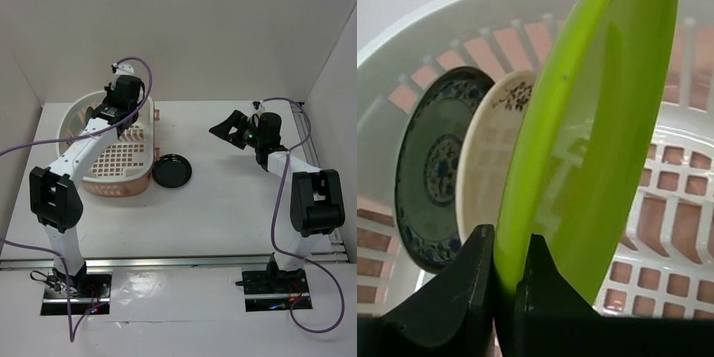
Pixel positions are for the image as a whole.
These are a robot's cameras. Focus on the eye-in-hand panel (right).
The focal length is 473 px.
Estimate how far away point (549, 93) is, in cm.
10.0
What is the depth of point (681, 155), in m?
0.380
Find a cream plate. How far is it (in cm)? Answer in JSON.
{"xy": [495, 154], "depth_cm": 29.1}
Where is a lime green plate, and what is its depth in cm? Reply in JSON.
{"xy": [597, 123], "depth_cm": 19.3}
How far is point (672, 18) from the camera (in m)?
0.186
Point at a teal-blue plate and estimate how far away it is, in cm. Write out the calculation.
Pixel: (433, 176)
Endpoints: (416, 263), (457, 67)
Size in the image = √((457 − 416)² + (263 − 67)²) = 200 px
True size ≈ 13.3 cm
Distance from the camera = focal length × true size ÷ size in the image = 473 × 13.3 ÷ 200 = 31.5 cm
